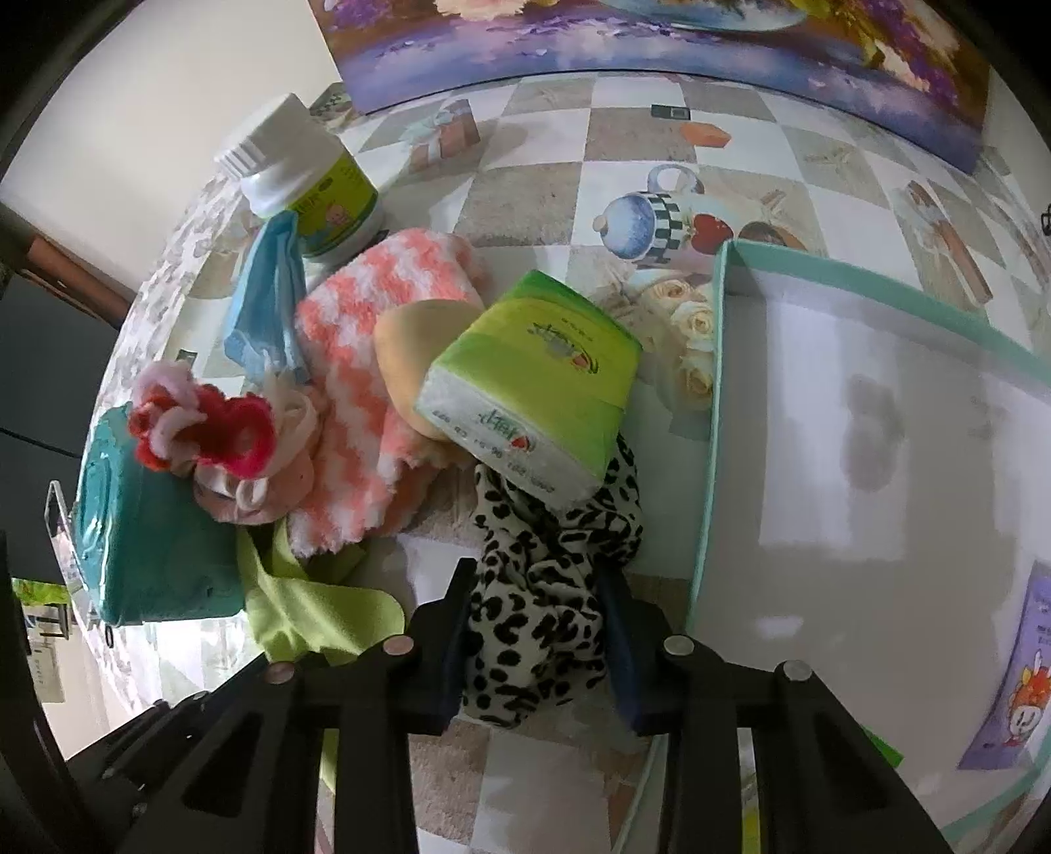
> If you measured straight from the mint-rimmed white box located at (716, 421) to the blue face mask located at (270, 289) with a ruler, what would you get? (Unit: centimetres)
approx. 17.5 centimeters
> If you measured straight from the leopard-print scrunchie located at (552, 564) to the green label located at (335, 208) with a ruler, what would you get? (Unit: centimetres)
approx. 19.8 centimeters
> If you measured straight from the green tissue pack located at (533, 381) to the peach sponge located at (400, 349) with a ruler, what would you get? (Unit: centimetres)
approx. 4.4 centimeters
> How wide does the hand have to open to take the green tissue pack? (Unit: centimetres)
approx. 4.5 centimeters
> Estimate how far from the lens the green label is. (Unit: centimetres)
approx. 15.9 centimeters
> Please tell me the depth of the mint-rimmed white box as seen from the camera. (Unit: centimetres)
approx. 10.1 centimeters
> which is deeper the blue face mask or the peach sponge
the blue face mask
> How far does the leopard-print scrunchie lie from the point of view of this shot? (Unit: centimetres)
approx. 10.2 centimeters
